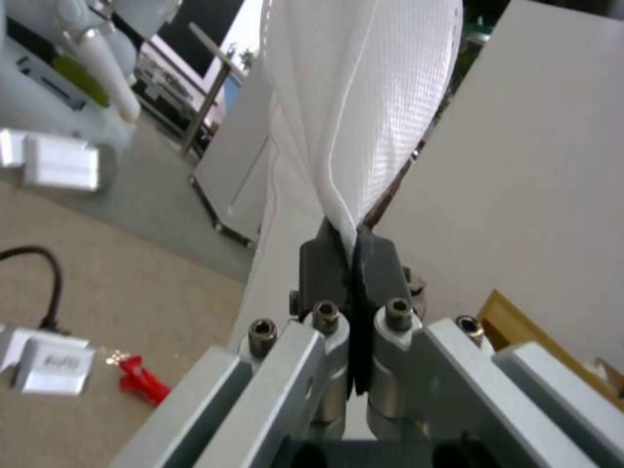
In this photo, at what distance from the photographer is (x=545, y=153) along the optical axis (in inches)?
67.81

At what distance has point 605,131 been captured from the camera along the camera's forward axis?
5.127 ft

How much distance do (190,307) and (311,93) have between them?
1205 millimetres

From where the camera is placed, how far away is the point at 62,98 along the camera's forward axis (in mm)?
1133

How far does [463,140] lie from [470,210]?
14.78 inches

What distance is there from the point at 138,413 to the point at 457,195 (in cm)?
188.7

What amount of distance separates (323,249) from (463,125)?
2.265m

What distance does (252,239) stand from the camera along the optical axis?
217.8 centimetres

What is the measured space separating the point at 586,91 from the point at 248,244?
2.051 m

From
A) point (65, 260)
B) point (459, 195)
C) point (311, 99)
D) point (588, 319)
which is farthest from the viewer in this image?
point (459, 195)

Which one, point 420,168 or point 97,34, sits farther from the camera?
point 420,168

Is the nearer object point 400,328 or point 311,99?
point 400,328

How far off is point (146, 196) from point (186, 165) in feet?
3.117

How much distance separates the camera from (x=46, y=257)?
872 millimetres

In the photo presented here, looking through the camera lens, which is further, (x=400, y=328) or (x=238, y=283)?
(x=238, y=283)

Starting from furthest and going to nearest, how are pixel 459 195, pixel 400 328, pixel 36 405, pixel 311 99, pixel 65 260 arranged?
pixel 459 195 → pixel 65 260 → pixel 36 405 → pixel 311 99 → pixel 400 328

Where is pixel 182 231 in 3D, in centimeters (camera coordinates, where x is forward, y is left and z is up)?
(162.1, 66.9, 1.6)

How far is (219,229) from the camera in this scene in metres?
2.011

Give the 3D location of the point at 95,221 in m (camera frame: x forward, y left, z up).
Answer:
(1.148, 0.797, 0.038)

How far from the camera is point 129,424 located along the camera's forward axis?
0.713 m

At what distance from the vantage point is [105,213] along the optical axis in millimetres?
1228

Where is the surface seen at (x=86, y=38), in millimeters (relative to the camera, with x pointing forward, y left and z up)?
(1035, 747, 487)

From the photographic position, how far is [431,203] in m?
2.103
